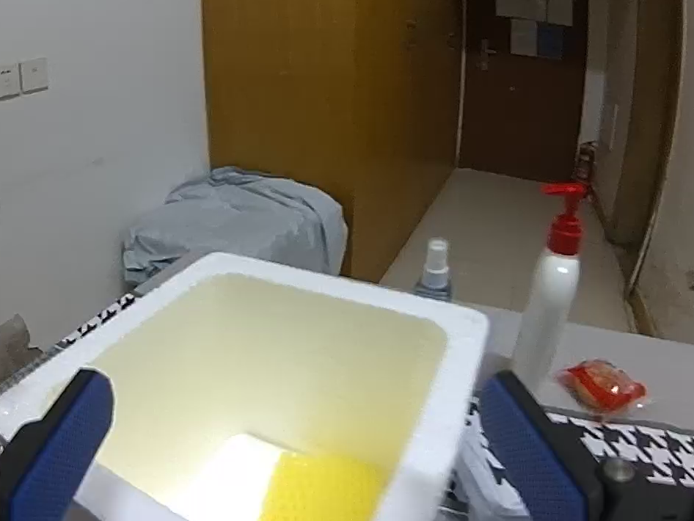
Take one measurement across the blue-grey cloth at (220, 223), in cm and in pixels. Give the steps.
Real size ≈ 68.9 cm
Edge pixels: (129, 228), (342, 217)
Size in pixels = √((342 - 129)² + (228 - 217)²) = 213 px
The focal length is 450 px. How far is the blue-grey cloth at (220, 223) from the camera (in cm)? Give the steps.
Depth = focal length · real size / size in pixels = 450 · 68.9 / 213 = 145.6 cm
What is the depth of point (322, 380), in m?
0.26
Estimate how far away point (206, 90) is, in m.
1.60
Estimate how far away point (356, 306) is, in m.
0.23
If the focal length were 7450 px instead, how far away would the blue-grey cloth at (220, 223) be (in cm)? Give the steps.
Depth = focal length · real size / size in pixels = 7450 · 68.9 / 213 = 2409.9 cm
